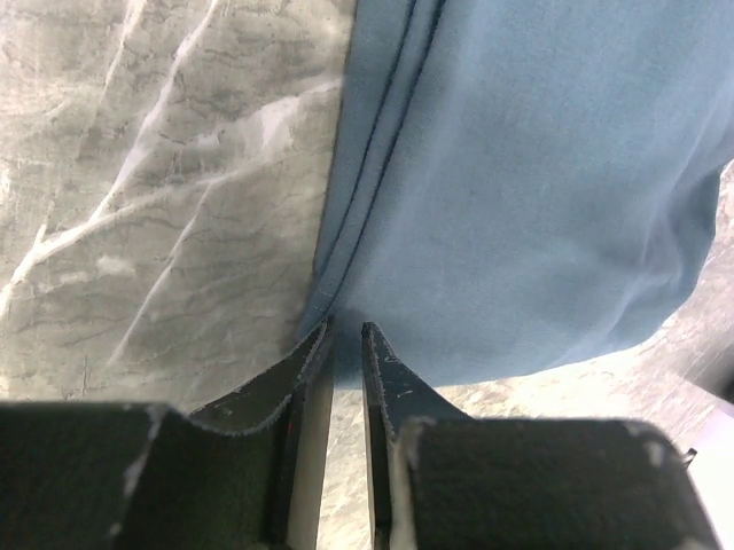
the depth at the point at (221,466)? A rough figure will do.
It's roughly 5 centimetres from the lens.
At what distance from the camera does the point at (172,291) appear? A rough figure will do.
I'd estimate 13 centimetres.
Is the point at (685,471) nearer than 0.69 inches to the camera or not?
No
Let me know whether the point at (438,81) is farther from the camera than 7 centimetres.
Yes
